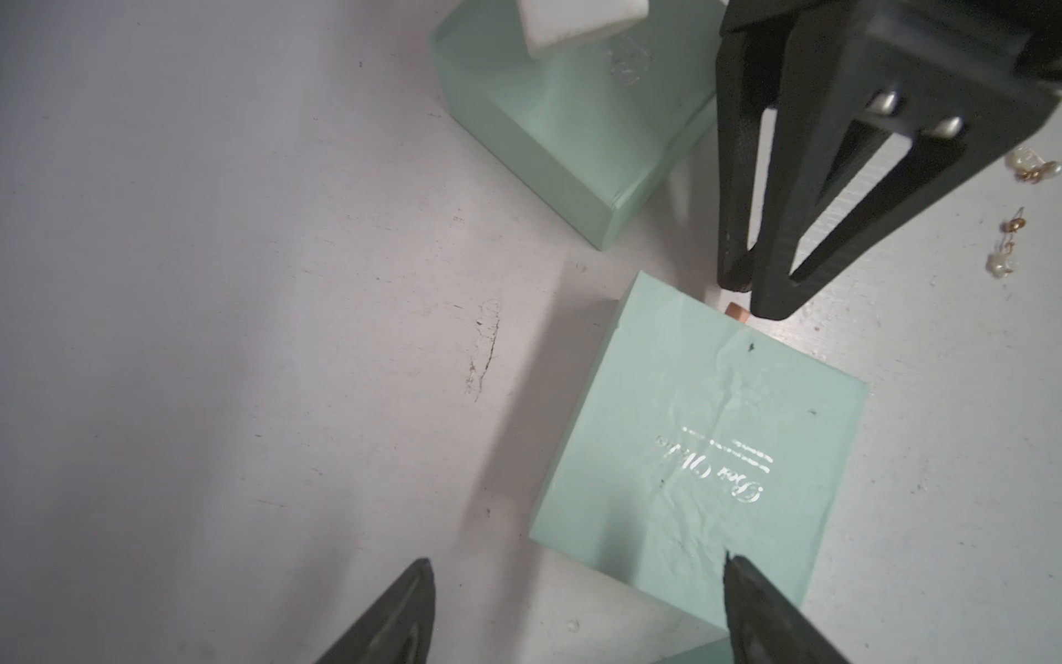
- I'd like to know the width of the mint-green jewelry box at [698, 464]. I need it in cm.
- 9.0 cm.
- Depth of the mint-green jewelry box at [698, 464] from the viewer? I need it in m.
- 0.125 m.
